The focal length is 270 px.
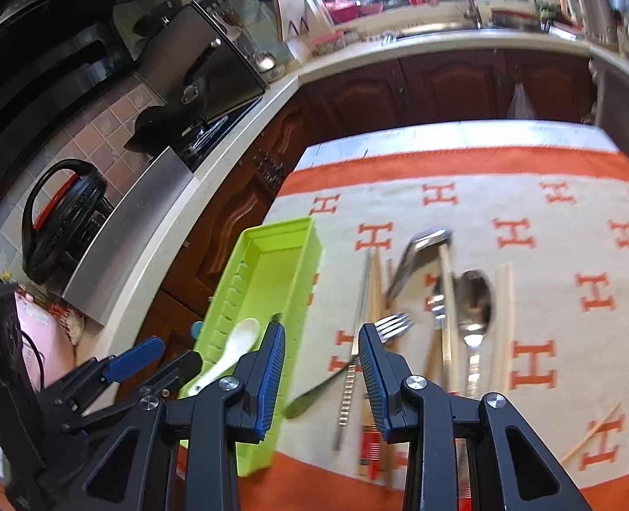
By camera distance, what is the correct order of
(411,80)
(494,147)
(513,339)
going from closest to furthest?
(513,339), (494,147), (411,80)

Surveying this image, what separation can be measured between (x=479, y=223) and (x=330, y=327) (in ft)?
0.702

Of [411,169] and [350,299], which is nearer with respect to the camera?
[350,299]

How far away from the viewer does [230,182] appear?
56.2cm

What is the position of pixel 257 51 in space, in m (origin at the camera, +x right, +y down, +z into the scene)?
(-0.241, -0.855, 0.877)

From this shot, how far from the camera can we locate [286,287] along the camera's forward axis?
345mm

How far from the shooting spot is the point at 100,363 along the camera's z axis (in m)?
0.148

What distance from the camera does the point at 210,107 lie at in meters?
0.895

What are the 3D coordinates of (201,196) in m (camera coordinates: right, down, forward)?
(-0.214, -0.112, 0.472)

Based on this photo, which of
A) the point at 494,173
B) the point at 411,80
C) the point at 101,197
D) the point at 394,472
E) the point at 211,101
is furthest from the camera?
the point at 211,101

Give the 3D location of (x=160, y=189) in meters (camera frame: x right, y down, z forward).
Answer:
(-0.296, -0.130, 0.450)

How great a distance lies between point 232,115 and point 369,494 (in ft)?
3.153

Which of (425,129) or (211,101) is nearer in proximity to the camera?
(425,129)

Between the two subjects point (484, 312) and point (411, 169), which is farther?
point (411, 169)

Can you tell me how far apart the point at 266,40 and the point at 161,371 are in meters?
1.195

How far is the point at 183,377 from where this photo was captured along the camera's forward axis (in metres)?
0.147

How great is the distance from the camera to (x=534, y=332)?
18.0cm

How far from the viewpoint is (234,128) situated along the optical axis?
63.7 cm

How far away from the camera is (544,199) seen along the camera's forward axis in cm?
24.8

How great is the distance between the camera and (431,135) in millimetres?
429

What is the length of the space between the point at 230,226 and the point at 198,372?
44.9cm

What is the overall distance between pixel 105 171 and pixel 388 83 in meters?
1.029

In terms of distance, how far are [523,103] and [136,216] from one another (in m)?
1.114
